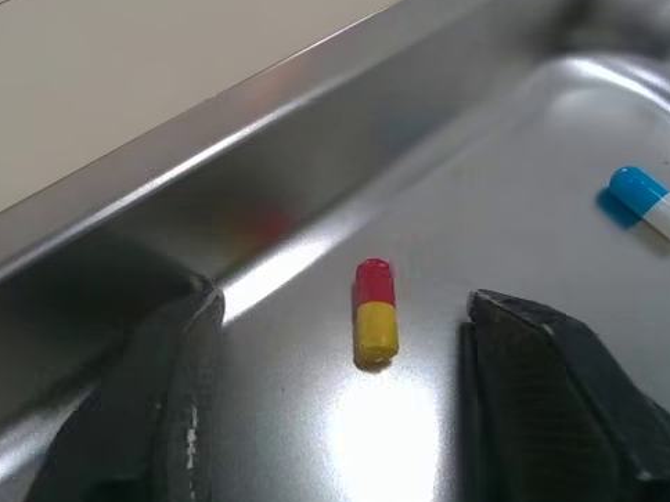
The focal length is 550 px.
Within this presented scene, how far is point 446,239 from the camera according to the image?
121 mm

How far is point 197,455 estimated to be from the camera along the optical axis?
79 millimetres

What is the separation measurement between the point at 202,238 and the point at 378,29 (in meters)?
0.055

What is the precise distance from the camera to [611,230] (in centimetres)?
12.6

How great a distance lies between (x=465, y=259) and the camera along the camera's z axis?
119 millimetres

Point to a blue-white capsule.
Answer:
(655, 202)

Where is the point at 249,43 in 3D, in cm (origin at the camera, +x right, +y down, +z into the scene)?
(-2.3, -5.6, 14.6)

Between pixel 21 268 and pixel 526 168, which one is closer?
pixel 21 268

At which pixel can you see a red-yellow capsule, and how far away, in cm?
[375, 314], 10.2 cm

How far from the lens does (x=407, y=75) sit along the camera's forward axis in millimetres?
114

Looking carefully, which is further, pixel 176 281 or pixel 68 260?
pixel 176 281

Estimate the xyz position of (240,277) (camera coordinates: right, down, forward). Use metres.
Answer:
(-0.019, 0.005, 0.110)

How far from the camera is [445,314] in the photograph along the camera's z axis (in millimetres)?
111

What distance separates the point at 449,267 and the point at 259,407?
0.049 meters

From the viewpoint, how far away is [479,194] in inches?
5.03

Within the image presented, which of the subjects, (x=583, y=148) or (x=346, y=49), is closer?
(x=346, y=49)

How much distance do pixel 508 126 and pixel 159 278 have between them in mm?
94

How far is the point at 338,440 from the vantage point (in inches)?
3.81

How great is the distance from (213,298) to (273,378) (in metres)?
0.019
